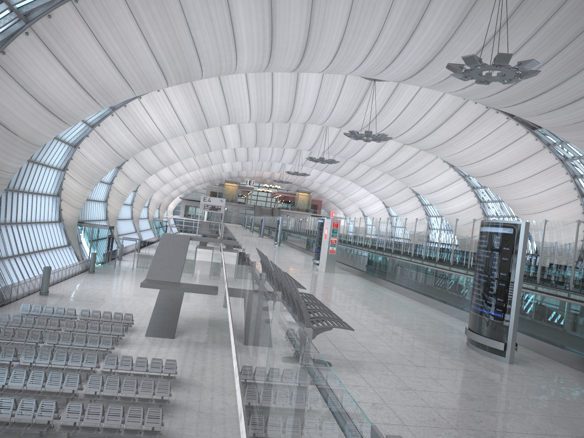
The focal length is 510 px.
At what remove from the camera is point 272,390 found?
101 inches

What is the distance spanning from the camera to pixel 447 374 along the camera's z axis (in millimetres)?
5717

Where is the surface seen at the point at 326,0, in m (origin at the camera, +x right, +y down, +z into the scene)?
(1.71, -10.84, 25.06)

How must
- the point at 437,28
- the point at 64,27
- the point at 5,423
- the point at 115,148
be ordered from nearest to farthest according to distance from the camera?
1. the point at 5,423
2. the point at 64,27
3. the point at 437,28
4. the point at 115,148

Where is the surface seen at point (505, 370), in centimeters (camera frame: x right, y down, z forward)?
(263, 187, 625)

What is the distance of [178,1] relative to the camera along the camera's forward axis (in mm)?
23867

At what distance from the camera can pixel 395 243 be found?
741 inches

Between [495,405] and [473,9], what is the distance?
2531cm

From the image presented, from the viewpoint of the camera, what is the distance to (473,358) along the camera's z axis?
670 cm

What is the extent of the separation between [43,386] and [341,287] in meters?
10.4

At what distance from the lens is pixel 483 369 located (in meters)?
6.17

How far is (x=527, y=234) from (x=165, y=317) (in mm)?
23380

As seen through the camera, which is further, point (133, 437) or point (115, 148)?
point (115, 148)

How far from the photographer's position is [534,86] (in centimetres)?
3069

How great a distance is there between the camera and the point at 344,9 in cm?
2570

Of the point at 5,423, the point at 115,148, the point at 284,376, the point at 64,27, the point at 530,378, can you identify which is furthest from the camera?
the point at 115,148

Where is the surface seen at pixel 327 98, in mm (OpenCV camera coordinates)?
(3094, -10640, 44614)

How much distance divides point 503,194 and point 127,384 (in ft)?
152

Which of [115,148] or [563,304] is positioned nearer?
[563,304]

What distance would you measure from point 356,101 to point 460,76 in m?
21.8

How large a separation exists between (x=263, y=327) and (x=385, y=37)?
27.3 metres

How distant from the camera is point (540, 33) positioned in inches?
1050
